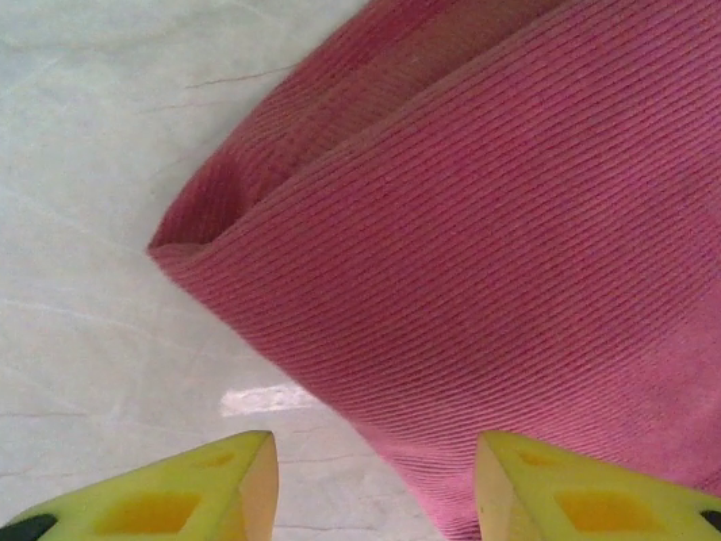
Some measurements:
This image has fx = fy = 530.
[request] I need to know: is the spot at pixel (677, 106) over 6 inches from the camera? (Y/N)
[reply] N.
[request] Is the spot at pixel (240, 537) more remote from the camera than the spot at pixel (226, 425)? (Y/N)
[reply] N.
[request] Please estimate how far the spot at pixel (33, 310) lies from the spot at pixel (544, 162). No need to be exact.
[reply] Around 5 inches.
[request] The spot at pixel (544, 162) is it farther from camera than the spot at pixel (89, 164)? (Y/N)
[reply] N.
